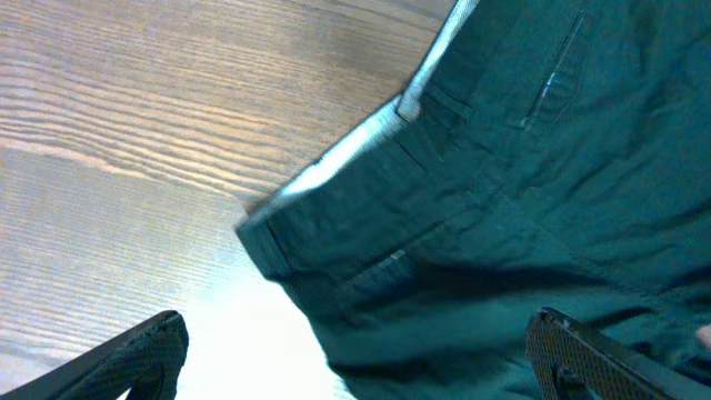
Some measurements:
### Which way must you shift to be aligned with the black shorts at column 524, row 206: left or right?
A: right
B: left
A

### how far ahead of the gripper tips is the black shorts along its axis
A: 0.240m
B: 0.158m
A

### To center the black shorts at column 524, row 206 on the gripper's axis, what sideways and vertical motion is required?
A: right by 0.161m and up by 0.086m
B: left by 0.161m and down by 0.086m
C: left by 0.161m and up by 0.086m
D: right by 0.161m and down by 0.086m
D

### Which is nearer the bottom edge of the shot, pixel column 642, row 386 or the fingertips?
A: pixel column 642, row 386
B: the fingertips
A

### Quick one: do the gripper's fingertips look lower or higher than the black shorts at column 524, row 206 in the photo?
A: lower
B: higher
A

